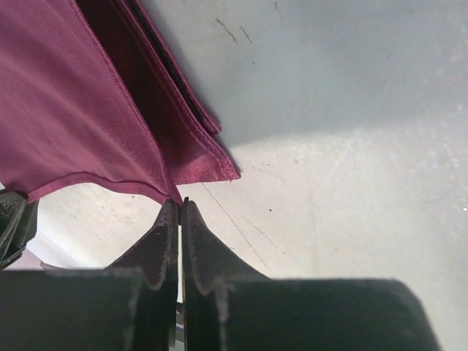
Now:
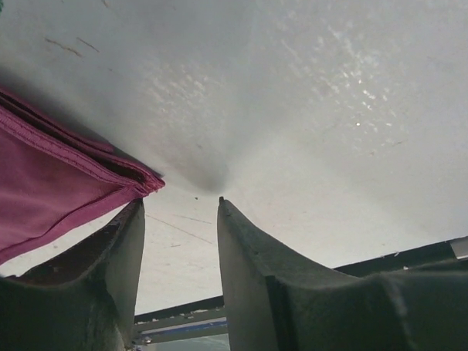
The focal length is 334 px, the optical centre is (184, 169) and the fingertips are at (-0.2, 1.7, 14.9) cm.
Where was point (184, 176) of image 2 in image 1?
[268, 182]
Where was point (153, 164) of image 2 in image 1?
[241, 157]
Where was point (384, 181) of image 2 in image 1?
out of view
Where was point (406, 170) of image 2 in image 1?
out of view
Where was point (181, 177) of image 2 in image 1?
[264, 182]
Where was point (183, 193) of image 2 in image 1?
[260, 198]
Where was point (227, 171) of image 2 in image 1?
[309, 196]
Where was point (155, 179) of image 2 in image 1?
[234, 170]
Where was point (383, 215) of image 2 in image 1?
[456, 326]
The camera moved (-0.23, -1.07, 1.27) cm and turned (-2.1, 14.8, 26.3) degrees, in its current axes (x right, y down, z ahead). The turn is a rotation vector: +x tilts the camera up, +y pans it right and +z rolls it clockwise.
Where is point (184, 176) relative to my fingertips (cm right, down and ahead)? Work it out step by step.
In image 1: (268, 182)
Lens distortion: small
With the camera's turn undone = (268, 182) rotated by (2.1, -14.8, -26.3) degrees = (177, 152)
Shift in y = 152 − 176 = -24 px
Pixels from centre = 152 − 169 = -17 px
Depth = (focal length × move down − pixels from centre × move ahead) ÷ shift = (334 × (-1.07) − (-17) × 1.27) ÷ (-24) = (-357.38 − (-21.59)) ÷ (-24) = -335.79 ÷ (-24) = 14.0 cm
Right of the camera = (x − centre x) × depth ÷ focal length = (184 − 184) × 14.0 ÷ 334 = 0.0 cm
Down from the camera = (y − centre y) × depth ÷ focal length = (176 − 169) × 14.0 ÷ 334 = 0.3 cm
Offset = (right, down, depth) − fingertips = (0.0, 0.3, 14.0) − (-0.2, 1.7, 14.9) = (0.2, -1.4, -0.9) cm
Between the fingers? maybe
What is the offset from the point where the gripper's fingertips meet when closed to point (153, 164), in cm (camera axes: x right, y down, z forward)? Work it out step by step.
In image 1: (241, 157)
Lens distortion: small
With the camera's turn undone = (241, 157) rotated by (2.1, -14.8, -26.3) degrees = (143, 141)
Shift in y = 141 − 164 = -23 px
Pixels from centre = 141 − 169 = -28 px
Depth = (focal length × move down − pixels from centre × move ahead) ÷ shift = (334 × (-1.07) − (-28) × 1.27) ÷ (-23) = (-357.38 − (-35.56)) ÷ (-23) = -321.82 ÷ (-23) = 14.0 cm
Right of the camera = (x − centre x) × depth ÷ focal length = (153 − 184) × 14.0 ÷ 334 = -1.3 cm
Down from the camera = (y − centre y) × depth ÷ focal length = (164 − 169) × 14.0 ÷ 334 = -0.2 cm
Offset = (right, down, depth) − fingertips = (-1.3, -0.2, 14.0) − (-0.2, 1.7, 14.9) = (-1.1, -1.9, -0.9) cm
Between the fingers? no
